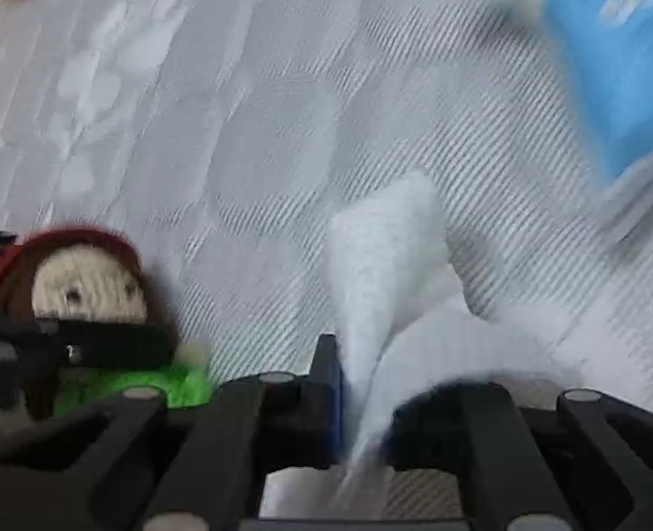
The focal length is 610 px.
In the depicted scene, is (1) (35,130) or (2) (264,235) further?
(1) (35,130)

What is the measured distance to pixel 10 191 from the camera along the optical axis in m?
0.407

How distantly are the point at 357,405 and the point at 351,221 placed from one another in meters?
0.051

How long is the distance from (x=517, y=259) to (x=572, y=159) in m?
0.037

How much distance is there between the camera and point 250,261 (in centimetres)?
24.9

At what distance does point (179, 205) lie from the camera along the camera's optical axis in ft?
0.945

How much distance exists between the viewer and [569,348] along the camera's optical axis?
6.48 inches

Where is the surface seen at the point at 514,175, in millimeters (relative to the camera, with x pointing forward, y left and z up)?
(194, -61, 29)

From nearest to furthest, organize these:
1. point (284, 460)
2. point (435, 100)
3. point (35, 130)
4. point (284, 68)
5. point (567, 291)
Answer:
point (284, 460) → point (567, 291) → point (435, 100) → point (284, 68) → point (35, 130)

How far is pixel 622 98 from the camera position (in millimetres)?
139

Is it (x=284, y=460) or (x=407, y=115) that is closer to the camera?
(x=284, y=460)

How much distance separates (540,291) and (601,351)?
0.027 m

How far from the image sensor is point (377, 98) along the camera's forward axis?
241 mm

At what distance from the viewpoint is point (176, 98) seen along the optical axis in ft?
1.056

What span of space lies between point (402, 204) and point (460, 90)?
0.091 meters

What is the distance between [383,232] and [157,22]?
0.295m

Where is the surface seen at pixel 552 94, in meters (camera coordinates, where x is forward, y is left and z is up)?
(0.194, -0.077, 0.057)

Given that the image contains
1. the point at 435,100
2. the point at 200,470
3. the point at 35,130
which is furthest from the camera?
the point at 35,130

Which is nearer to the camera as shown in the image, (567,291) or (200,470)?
(200,470)

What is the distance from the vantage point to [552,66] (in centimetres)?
20.0

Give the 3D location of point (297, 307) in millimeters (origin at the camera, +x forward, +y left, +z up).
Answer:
(226, 10, -15)

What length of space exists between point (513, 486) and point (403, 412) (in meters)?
0.036

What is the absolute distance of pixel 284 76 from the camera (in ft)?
0.913
